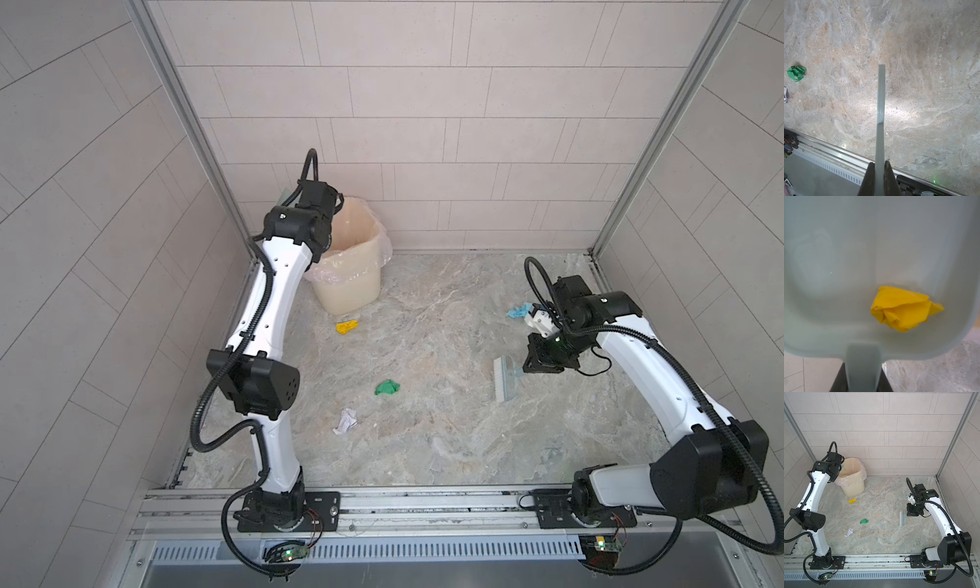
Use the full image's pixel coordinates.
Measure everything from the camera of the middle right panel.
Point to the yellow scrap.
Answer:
(904,307)

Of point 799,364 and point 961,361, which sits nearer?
point 799,364

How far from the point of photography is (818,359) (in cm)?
29.6

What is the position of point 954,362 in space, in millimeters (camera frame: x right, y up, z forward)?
(189, -174, 335)

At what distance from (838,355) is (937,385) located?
1.297 ft

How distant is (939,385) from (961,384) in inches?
2.21

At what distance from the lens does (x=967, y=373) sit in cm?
32.1

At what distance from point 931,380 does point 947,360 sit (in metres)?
0.08

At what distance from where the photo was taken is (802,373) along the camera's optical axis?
25.6 centimetres

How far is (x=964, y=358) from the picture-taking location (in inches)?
12.81

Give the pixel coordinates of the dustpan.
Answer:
[826,263]

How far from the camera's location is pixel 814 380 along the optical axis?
0.28m

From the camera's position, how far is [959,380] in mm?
327

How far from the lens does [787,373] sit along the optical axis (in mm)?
229

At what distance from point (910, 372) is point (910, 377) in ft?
0.05

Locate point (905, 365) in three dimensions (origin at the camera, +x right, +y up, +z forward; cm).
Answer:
(7.8, -24.1, 40.7)

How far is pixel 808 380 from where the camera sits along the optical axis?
10.43 inches
